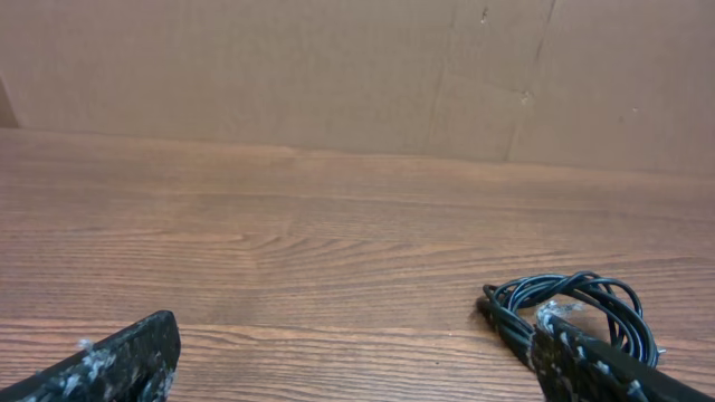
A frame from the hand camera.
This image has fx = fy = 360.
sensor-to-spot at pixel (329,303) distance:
32 cm
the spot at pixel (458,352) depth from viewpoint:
29 cm
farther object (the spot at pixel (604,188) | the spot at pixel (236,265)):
The spot at pixel (604,188)
